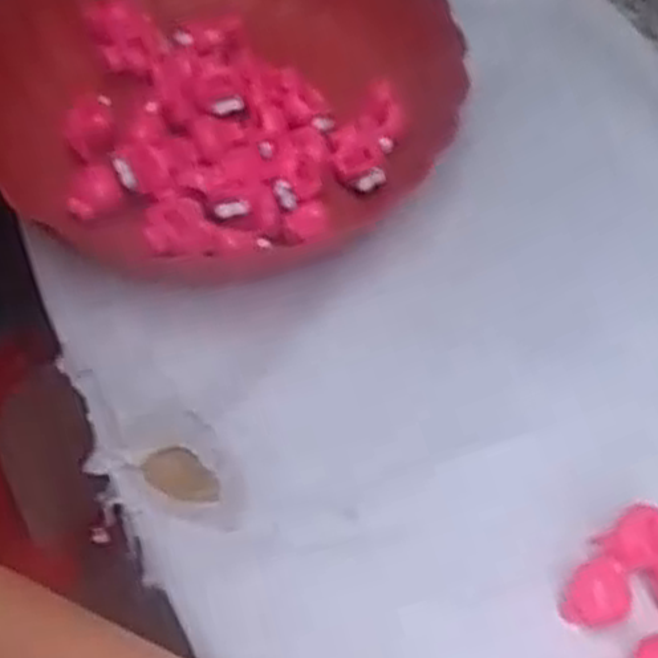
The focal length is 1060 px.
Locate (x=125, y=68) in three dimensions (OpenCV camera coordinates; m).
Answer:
(-0.114, -0.145, 0.604)

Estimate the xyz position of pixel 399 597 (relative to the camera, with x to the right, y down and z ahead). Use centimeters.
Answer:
(2.8, 10.6, 41.2)

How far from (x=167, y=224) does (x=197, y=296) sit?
3.8 cm

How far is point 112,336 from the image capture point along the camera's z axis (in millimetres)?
503

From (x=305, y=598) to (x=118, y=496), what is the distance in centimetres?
9.8

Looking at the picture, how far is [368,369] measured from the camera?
46.6 centimetres

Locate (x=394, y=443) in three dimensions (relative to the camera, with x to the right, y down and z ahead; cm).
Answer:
(2.8, 4.9, 44.8)

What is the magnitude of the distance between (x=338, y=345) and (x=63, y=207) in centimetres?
16.9

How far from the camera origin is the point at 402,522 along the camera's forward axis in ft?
1.42

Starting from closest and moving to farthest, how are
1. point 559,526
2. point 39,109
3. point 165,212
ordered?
point 559,526
point 165,212
point 39,109

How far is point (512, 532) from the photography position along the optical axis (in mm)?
428

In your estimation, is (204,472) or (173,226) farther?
(173,226)

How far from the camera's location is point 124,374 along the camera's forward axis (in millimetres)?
490

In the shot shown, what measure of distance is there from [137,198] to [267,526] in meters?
0.19

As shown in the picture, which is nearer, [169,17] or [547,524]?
[547,524]

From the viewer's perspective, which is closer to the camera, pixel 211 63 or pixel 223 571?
pixel 223 571

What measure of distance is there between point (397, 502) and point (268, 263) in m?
0.14

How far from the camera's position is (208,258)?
0.51m

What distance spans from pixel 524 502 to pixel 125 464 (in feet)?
0.56

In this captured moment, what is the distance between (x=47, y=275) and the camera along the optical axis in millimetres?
523

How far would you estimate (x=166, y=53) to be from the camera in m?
0.60

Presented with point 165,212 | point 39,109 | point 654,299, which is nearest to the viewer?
point 654,299

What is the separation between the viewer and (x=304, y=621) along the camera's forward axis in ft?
1.35
